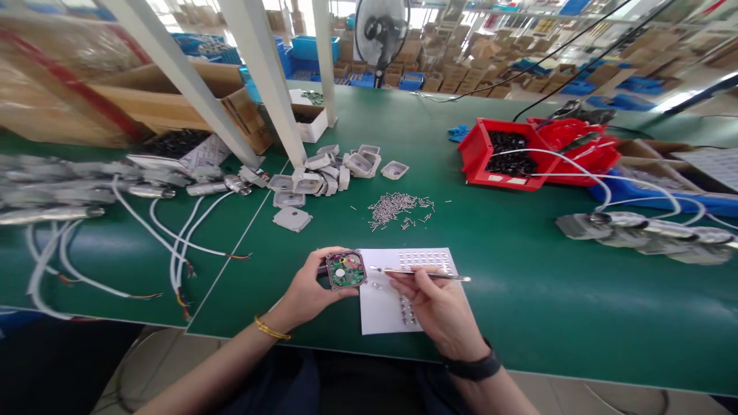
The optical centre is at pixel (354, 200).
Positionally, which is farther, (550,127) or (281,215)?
(550,127)

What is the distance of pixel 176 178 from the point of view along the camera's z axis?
1.381 ft

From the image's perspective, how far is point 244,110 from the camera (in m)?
0.406

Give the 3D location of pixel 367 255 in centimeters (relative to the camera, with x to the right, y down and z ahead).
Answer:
(2.6, 14.5, 35.3)

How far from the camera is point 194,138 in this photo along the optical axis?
17.05 inches

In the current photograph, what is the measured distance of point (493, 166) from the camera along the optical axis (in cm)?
45.9

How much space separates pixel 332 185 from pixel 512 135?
555mm

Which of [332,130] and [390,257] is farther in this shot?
[332,130]

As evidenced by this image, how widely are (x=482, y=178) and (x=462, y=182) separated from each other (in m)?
0.057

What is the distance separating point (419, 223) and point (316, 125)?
47.2 centimetres

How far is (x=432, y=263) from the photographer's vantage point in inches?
13.62

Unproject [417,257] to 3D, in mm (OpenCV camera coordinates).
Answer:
(125, 149, 353)

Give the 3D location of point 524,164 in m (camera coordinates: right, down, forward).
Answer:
(0.438, -0.121, 0.461)

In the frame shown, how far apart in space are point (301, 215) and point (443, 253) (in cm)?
30.7

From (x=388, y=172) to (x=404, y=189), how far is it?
74 millimetres

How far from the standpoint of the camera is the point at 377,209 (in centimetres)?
41.7

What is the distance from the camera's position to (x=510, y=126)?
0.519 metres

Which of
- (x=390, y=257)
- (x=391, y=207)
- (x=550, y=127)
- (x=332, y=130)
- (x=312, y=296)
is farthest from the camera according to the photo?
(x=332, y=130)

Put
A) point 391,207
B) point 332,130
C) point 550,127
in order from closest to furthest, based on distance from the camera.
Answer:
point 391,207 → point 550,127 → point 332,130

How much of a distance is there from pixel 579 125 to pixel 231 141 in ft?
2.843

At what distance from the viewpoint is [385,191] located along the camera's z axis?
1.507 ft

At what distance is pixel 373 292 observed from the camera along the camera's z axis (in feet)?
1.015
